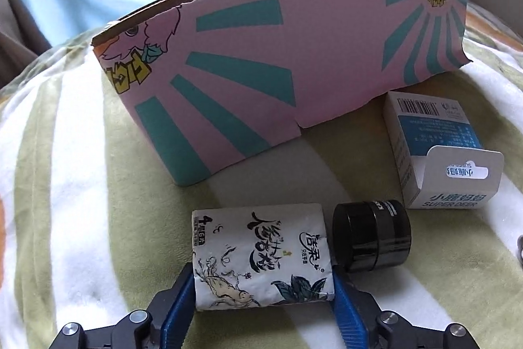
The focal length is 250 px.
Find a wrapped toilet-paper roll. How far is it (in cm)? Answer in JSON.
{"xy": [261, 256], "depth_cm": 10.6}
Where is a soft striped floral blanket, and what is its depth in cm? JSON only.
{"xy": [62, 201], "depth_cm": 15.8}
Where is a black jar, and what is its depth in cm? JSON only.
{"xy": [373, 236], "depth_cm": 10.3}
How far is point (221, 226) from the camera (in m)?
0.11
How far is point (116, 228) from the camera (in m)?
0.14
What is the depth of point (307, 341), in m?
0.10
